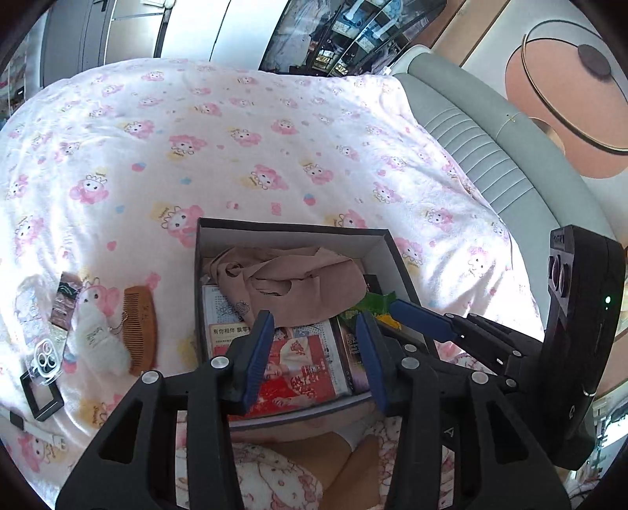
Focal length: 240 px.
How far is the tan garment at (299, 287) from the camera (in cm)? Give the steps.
True span ≈ 19.1 cm
Edges: (219, 287), (366, 287)
Apparent span = 366 − 219 = 147 px
Depth = focal length × true span ÷ apparent span = 240 × 19.1 ÷ 147 = 31.2 cm
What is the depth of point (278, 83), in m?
0.830
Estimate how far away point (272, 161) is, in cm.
52.7
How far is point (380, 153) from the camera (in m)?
0.708
